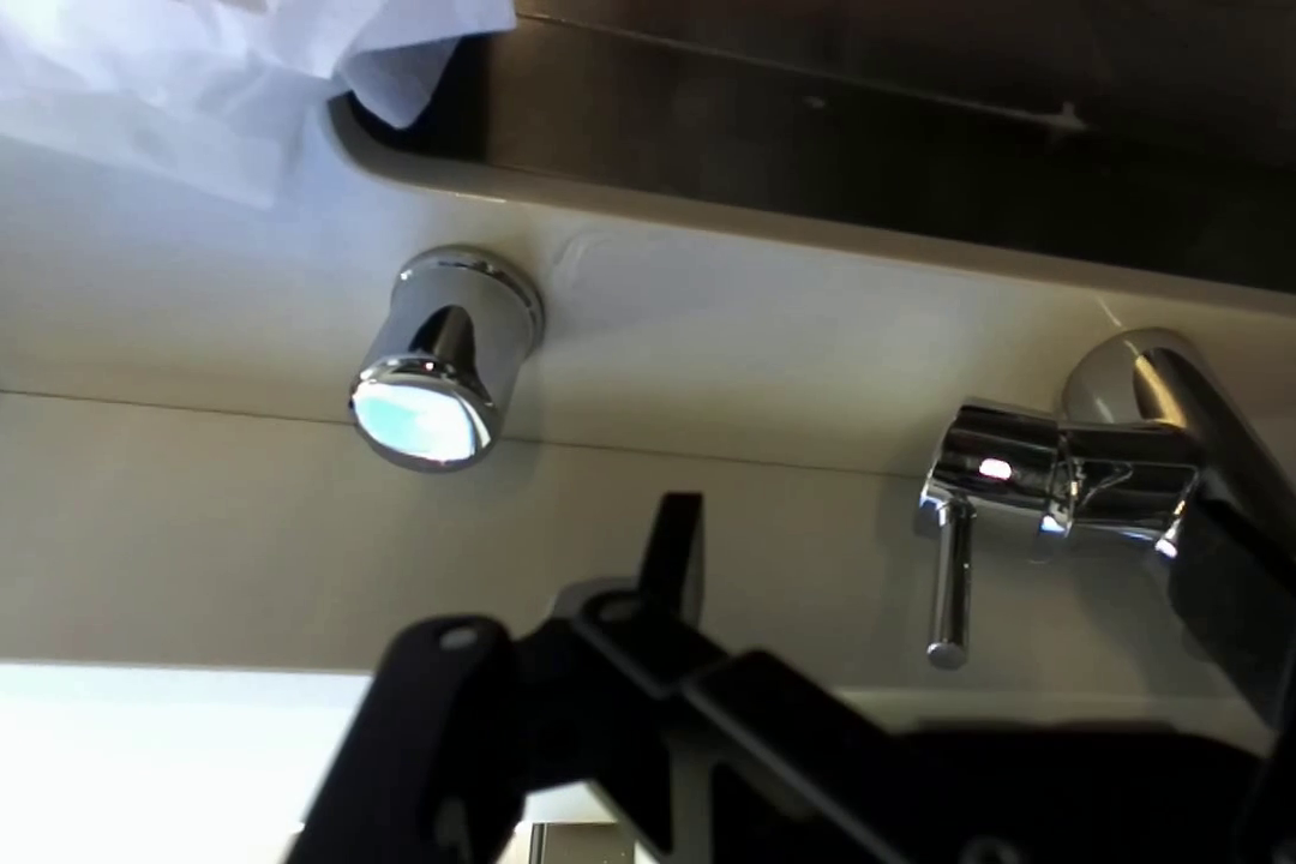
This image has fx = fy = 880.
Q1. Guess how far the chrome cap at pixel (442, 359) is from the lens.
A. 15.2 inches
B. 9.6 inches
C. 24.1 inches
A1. B

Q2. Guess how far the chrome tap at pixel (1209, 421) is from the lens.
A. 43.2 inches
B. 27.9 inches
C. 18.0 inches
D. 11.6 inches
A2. D

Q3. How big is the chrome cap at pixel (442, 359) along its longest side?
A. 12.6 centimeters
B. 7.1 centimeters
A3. B

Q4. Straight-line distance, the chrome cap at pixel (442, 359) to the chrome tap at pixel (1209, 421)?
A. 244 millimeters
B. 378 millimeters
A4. A

